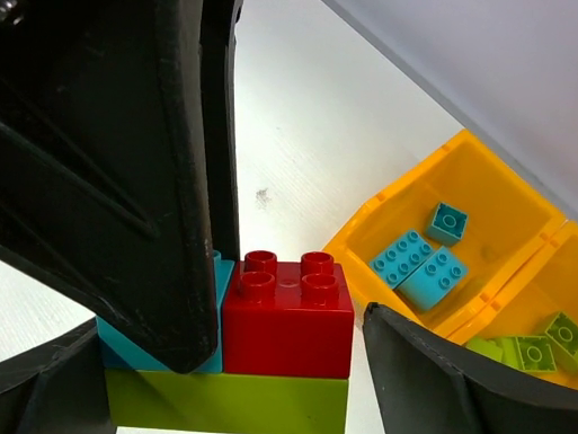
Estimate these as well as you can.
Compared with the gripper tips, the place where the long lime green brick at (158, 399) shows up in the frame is lower.
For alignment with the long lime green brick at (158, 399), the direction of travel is left.
